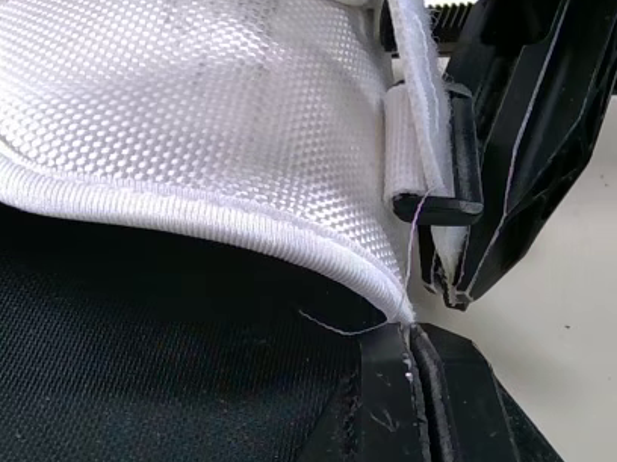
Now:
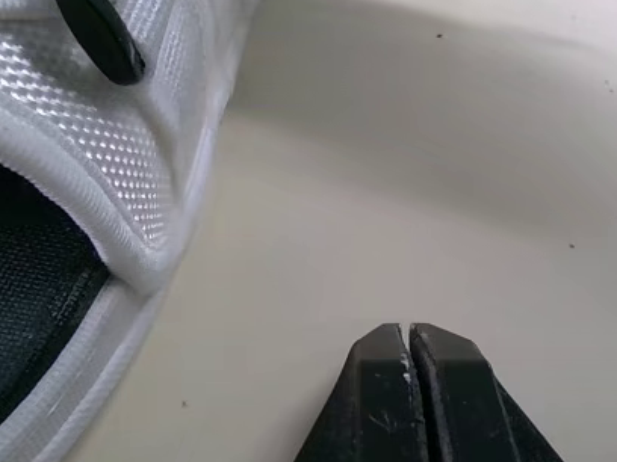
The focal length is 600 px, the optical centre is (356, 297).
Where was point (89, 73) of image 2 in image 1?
moved
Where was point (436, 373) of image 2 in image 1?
on the gripper
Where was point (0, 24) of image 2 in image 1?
moved
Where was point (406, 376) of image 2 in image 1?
on the gripper
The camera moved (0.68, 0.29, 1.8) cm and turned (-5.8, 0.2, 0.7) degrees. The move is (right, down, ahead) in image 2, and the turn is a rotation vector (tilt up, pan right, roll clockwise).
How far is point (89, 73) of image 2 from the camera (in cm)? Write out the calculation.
Match in image 1: it moved, so can't triangulate
Depth by eye: about 7.3 cm
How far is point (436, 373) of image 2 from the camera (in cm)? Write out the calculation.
Match in image 1: it moves with the camera, so can't triangulate
Depth by eye: about 7.5 cm
